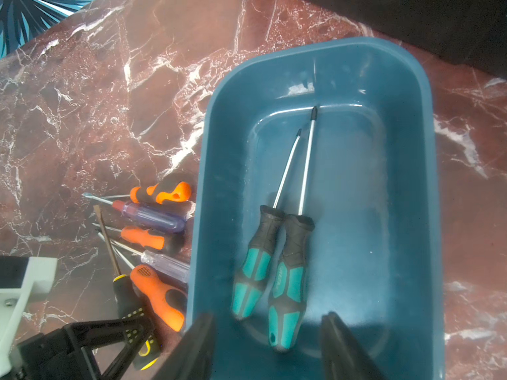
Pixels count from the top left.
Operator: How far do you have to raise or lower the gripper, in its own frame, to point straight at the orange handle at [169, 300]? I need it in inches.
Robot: Down: 4.0 inches
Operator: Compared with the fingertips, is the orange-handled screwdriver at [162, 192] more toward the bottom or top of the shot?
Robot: Top
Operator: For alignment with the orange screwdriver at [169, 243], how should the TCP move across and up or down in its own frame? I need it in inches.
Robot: Left: 4.2 inches, down: 2.4 inches
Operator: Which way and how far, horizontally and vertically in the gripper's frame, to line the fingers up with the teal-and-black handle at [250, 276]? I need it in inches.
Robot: Left: 0.6 inches, down: 2.3 inches
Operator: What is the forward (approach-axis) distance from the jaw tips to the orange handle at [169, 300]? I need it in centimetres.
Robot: Roughly 9.4 centimetres
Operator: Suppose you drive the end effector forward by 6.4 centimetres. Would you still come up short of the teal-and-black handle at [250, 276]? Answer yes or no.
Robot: Yes
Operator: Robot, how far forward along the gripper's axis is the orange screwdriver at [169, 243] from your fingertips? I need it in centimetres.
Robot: Roughly 13.0 centimetres
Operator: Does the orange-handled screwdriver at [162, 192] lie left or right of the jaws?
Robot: Left
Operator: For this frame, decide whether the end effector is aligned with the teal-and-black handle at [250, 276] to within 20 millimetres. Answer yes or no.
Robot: No
